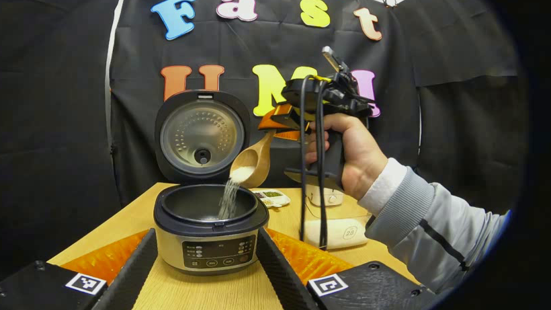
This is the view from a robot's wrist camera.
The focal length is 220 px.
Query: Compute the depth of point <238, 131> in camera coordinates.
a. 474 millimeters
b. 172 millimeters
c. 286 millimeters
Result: a.
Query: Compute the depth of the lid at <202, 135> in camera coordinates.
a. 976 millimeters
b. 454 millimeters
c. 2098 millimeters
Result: b.
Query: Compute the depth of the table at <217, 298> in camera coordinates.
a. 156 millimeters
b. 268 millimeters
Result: b.
